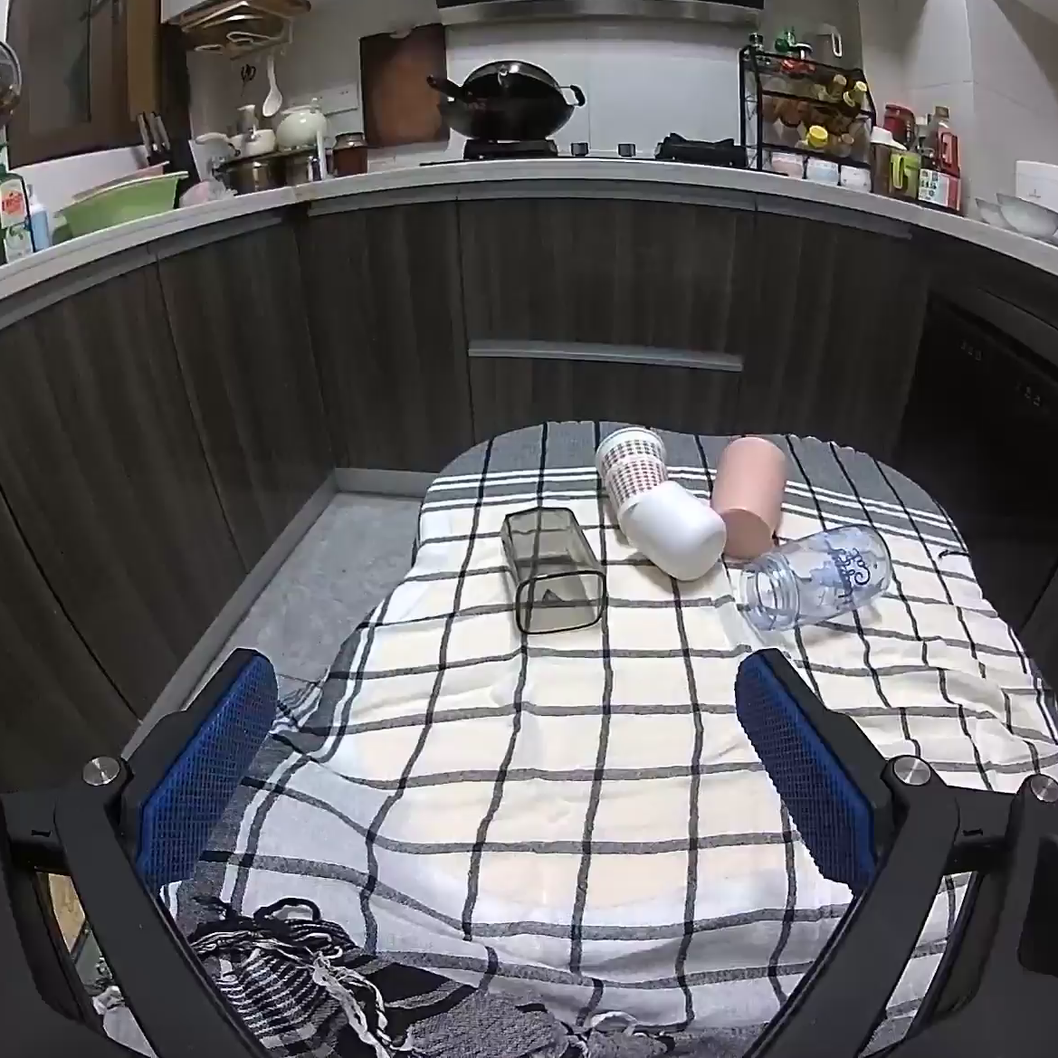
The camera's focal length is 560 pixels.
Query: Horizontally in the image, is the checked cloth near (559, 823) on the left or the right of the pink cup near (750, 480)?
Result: left
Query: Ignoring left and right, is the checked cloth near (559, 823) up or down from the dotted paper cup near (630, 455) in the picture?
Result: down
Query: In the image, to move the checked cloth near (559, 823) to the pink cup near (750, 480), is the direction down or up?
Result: up
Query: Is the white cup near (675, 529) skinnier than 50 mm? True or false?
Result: false
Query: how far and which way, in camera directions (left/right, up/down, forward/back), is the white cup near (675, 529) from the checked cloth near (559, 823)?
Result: right 108 mm; up 161 mm; forward 160 mm
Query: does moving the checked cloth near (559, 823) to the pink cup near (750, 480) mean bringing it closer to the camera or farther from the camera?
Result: farther
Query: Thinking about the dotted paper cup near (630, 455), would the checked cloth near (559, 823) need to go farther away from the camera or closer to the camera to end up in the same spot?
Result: farther
